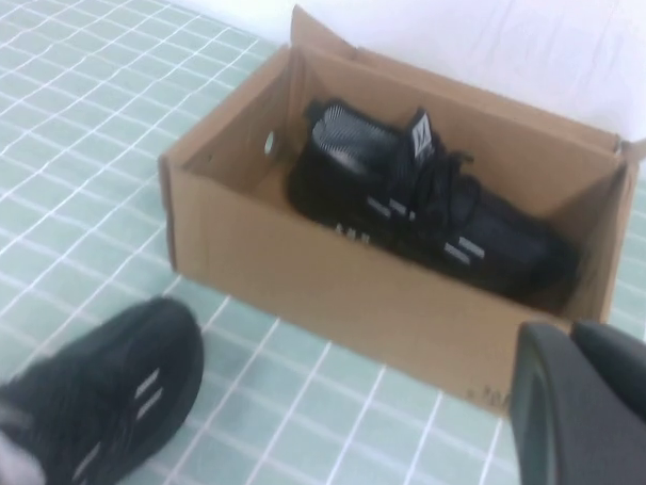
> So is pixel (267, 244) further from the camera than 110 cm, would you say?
No
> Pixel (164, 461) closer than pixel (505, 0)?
Yes
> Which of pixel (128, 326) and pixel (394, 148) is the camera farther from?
Pixel (394, 148)
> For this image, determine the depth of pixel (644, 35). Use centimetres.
About 63.6 cm
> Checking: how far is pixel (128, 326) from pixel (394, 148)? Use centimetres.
About 27.5 cm
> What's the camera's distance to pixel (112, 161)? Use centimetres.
About 67.1 cm
